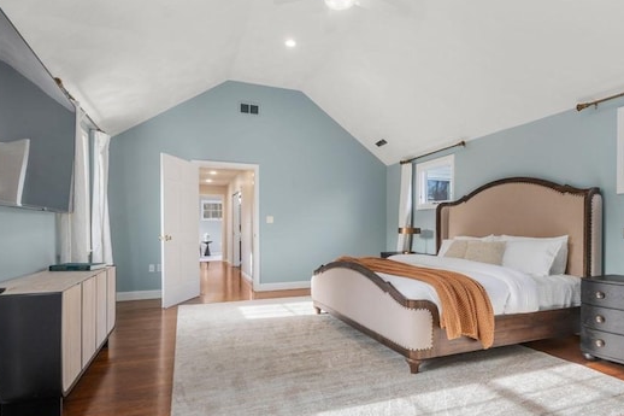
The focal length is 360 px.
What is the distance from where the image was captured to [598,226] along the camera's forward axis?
3.38 meters

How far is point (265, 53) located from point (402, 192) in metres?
3.17

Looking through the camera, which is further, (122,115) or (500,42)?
(122,115)

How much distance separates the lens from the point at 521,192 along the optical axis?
13.7ft

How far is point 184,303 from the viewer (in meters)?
5.19

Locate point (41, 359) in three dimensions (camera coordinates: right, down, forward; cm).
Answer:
(-148, 84, 206)

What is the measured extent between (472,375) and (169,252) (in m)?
4.04

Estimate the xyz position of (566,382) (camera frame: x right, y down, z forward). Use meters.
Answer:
(1.78, 1.22, 2.41)

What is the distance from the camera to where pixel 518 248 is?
366 cm

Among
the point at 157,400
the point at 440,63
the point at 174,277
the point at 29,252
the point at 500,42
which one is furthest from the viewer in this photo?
the point at 174,277

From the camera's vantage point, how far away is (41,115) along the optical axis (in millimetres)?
2783

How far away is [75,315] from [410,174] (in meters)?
5.24

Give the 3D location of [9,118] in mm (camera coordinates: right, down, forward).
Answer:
(-1817, -532, 2312)

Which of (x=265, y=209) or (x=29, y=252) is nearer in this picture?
(x=29, y=252)

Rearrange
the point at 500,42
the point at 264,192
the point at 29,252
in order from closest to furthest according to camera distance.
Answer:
the point at 29,252 < the point at 500,42 < the point at 264,192

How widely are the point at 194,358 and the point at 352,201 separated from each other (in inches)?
178

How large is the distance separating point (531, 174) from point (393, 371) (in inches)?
118

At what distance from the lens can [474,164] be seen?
5.04m

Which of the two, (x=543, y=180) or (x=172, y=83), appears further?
(x=172, y=83)

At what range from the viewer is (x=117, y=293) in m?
5.51

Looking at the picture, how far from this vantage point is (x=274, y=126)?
6465 millimetres

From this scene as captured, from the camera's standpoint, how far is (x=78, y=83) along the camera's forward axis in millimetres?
3667

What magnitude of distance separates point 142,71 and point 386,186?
15.2ft
